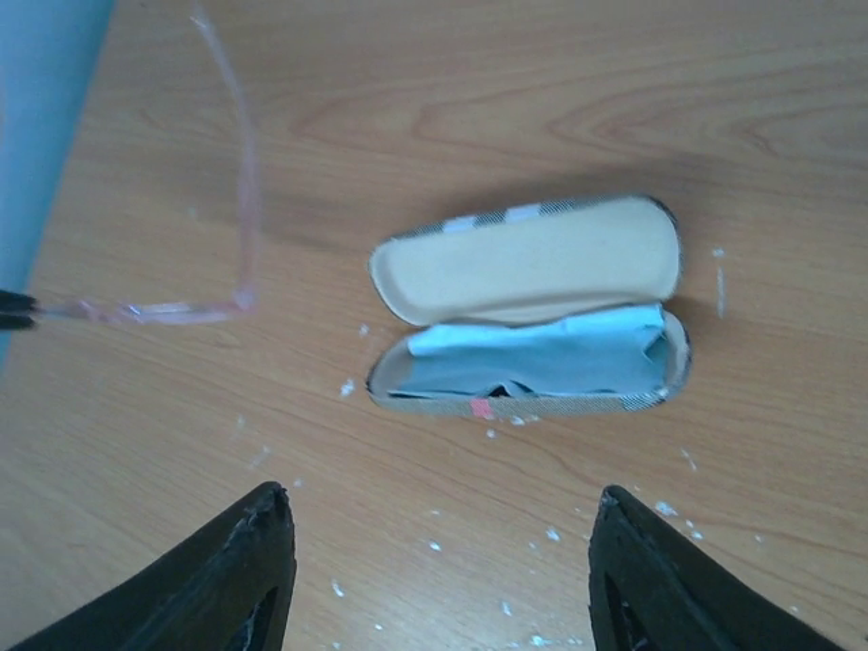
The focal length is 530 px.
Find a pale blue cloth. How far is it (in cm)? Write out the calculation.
Location: (610, 351)
Endpoints: (413, 367), (664, 346)
Span in the image = sqrt((664 - 413)^2 + (367 - 346)^2) = 252 px
True span: about 13.1 cm
Distance from the camera = focal length * true span / span in the image = 530 * 13.1 / 252 = 27.6 cm
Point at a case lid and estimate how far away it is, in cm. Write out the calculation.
Location: (532, 263)
Endpoints: (375, 288), (678, 240)
Span in the image = sqrt((678 - 375)^2 + (288 - 240)^2) = 307 px
True span: about 15.9 cm
Distance from the camera = focal length * true span / span in the image = 530 * 15.9 / 307 = 27.4 cm
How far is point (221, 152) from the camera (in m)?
0.434
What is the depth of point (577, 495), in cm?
26.6
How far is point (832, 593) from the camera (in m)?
0.215
